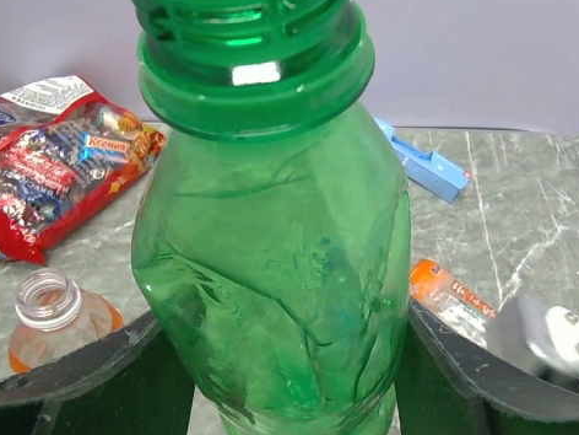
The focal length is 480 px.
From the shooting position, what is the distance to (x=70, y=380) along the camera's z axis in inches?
3.23

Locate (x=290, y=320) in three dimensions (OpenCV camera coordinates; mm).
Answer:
(0, 18, 82)

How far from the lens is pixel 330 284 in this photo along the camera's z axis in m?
0.081

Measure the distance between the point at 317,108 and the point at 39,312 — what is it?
9.13 inches

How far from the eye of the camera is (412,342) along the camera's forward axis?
0.359 feet

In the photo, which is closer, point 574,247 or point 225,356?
point 225,356

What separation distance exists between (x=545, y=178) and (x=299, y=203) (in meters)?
0.766

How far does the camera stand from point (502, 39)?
0.649 metres

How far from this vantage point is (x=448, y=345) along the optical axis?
3.52 inches

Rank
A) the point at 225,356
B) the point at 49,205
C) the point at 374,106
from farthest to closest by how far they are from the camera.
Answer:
the point at 374,106 > the point at 49,205 > the point at 225,356

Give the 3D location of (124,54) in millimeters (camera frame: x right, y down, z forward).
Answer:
(-193, -191, 585)

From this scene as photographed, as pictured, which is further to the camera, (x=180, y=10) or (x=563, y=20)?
(x=563, y=20)

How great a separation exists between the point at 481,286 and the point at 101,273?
0.438 meters

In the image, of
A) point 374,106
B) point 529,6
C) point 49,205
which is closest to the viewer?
point 49,205

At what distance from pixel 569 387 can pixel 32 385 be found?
0.160 meters

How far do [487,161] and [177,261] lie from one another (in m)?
0.728

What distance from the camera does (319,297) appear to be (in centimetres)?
8.1

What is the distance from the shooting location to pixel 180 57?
0.070 m

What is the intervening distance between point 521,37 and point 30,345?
0.678 meters

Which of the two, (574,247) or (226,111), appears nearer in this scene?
(226,111)

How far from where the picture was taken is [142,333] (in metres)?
0.098

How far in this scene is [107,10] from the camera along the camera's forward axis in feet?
1.770

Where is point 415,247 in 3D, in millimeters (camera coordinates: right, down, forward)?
(159, 38, 597)
